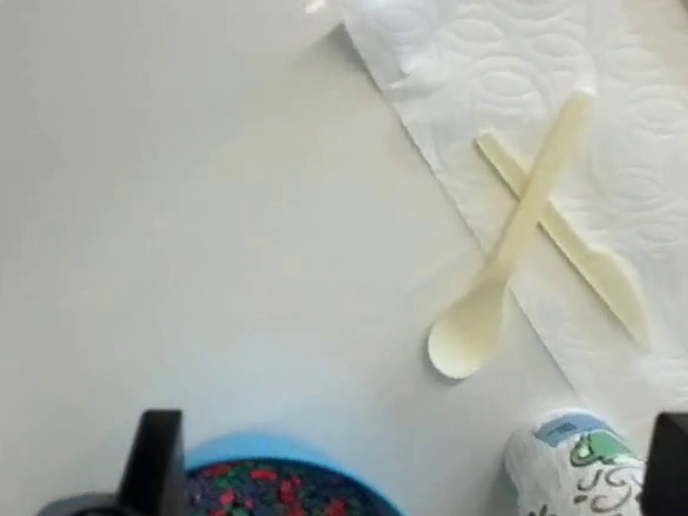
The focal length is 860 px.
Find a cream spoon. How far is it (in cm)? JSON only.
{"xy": [512, 246], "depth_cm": 41.2}
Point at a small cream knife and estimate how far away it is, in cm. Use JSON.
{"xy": [585, 252], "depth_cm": 41.3}
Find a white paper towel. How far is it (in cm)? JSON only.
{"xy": [654, 190], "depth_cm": 40.0}
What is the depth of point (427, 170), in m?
0.395
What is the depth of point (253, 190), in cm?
39.7
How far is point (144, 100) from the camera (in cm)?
37.8
